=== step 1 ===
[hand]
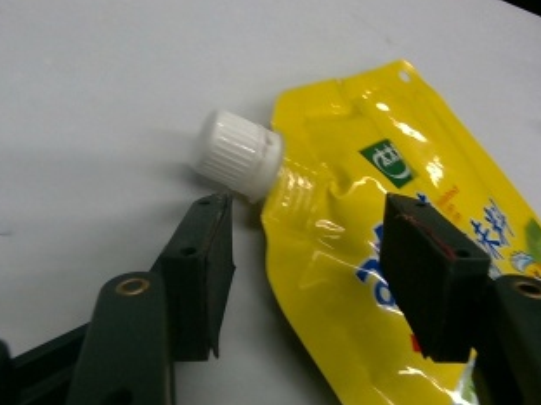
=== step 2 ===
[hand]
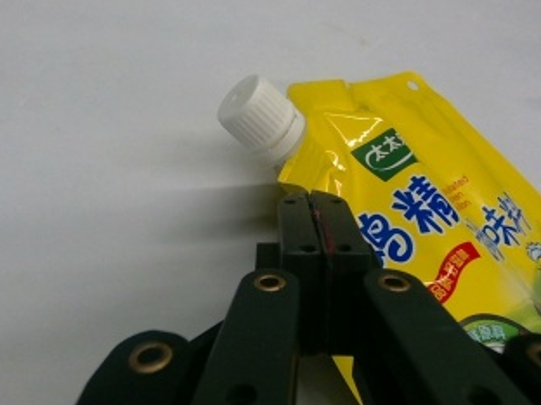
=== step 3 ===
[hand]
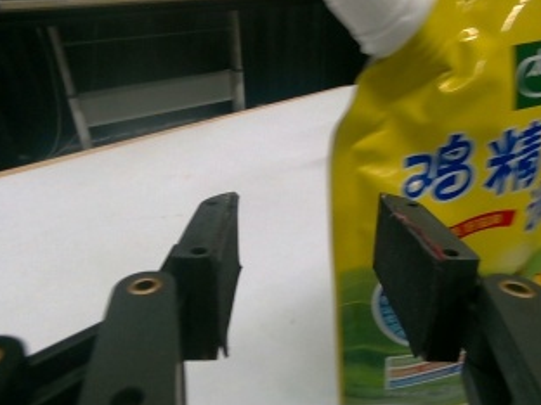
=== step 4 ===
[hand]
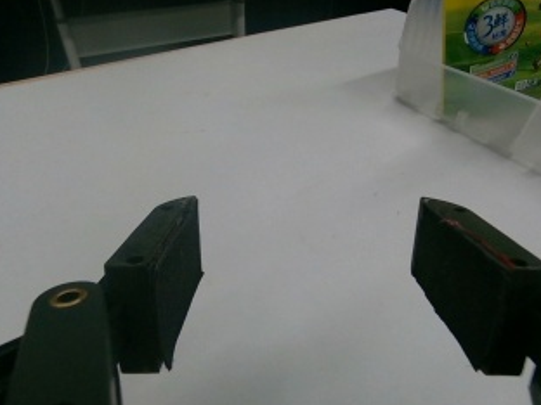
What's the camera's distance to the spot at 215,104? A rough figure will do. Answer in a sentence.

It's about 14 inches away.

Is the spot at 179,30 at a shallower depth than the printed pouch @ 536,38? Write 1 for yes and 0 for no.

0

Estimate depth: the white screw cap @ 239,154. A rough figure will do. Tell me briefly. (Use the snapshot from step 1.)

4 inches.

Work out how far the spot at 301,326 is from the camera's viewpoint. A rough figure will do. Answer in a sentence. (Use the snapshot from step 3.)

Its depth is about 10 inches.

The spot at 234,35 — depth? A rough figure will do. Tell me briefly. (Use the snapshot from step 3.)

About 69 inches.

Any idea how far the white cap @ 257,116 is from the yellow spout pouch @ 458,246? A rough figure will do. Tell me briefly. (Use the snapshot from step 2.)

Approximately 3 inches.

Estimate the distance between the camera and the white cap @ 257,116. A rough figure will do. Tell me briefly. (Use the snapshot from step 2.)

Close to 4 inches.

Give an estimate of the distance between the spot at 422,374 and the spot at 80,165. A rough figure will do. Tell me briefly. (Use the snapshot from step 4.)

roughly 10 inches

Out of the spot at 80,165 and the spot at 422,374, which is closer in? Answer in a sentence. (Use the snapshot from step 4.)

The spot at 422,374 is closer.

